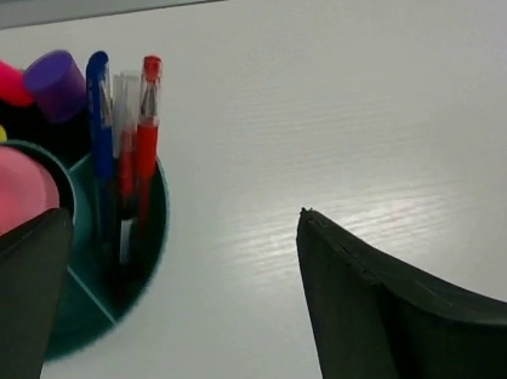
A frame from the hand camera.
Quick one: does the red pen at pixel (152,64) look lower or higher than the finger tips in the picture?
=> higher
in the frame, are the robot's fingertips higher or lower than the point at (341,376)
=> higher
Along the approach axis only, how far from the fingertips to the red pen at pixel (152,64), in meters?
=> 0.091 meters
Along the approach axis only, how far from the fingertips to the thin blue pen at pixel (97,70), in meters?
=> 0.086 meters
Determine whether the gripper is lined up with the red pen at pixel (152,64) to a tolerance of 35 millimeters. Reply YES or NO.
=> YES
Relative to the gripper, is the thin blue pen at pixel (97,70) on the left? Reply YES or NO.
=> YES
